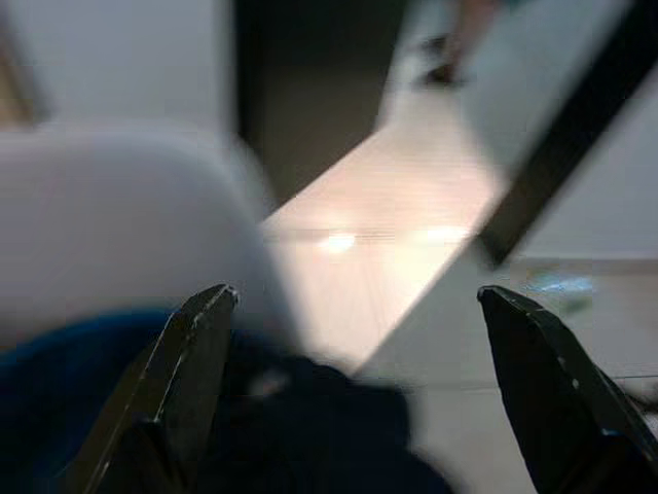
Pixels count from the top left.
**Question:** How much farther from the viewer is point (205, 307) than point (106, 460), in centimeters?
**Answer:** 3.1 cm.

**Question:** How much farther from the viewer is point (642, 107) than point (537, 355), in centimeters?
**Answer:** 81.9 cm.

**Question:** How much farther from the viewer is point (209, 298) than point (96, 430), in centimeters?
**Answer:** 3.3 cm.

